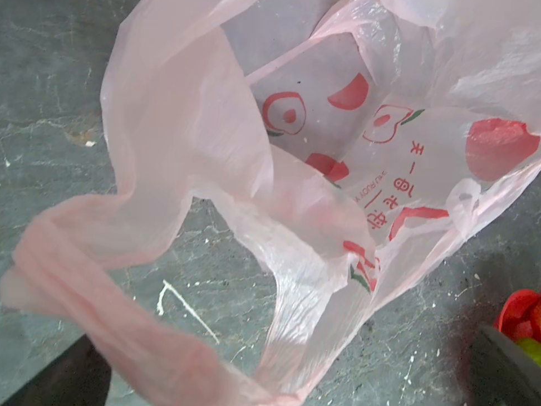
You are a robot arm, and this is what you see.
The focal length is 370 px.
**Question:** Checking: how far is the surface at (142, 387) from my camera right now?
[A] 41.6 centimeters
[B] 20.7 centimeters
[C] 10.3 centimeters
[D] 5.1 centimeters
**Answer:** C

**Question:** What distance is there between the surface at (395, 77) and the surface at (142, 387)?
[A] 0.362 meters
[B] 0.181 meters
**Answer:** A

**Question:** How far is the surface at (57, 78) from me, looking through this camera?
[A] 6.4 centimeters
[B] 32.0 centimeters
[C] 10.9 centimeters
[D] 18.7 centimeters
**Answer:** B

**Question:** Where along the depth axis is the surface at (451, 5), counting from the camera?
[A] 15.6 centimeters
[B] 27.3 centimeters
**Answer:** B

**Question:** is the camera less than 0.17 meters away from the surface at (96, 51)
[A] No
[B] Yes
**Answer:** A

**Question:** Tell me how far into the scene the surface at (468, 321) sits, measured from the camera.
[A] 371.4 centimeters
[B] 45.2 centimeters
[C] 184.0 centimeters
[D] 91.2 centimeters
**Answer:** B

